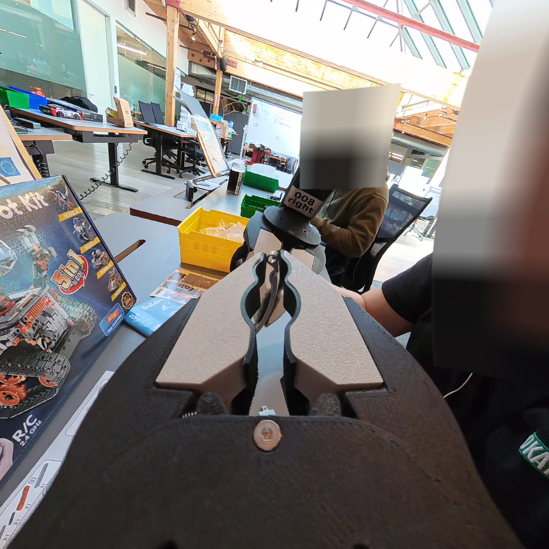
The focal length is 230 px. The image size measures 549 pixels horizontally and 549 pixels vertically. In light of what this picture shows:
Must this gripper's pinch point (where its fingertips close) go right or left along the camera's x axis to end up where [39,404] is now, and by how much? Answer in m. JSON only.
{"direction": "left", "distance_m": 0.249}

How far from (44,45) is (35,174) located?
585.7 cm

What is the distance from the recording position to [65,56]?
4060 millimetres

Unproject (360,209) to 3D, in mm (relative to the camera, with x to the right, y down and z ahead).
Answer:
(389, -294, 1047)

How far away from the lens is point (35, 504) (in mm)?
209

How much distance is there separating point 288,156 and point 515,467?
4.093m

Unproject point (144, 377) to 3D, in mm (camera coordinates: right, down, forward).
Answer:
(-37, 29, 66)

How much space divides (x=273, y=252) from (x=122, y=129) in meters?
2.972

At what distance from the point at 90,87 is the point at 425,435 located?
7.112 m

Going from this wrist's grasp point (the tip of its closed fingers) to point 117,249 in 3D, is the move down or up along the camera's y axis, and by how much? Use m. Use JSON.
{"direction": "up", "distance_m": 0.049}

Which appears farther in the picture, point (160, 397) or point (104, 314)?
point (104, 314)

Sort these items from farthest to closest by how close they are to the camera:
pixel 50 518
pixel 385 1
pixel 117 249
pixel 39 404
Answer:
pixel 385 1, pixel 117 249, pixel 39 404, pixel 50 518

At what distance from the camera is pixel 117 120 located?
97.75 inches

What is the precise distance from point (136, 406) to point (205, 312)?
3.6 cm

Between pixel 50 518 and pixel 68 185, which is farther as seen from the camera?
pixel 68 185

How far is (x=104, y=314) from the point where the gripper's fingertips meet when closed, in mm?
330

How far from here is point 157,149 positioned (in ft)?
12.751

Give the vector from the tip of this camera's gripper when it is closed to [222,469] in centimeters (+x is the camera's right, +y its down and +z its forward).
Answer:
(-1.0, 5.3, -10.8)

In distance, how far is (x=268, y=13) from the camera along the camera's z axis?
454.2 cm

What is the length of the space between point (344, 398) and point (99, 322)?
390mm

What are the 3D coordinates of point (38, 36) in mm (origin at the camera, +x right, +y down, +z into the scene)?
(-3654, -3676, 3561)

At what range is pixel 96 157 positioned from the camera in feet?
12.693

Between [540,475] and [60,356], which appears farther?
[60,356]

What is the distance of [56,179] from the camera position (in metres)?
0.306

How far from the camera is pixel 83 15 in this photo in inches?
165.29

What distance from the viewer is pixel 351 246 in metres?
1.052

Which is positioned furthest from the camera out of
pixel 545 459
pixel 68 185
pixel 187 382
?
pixel 68 185
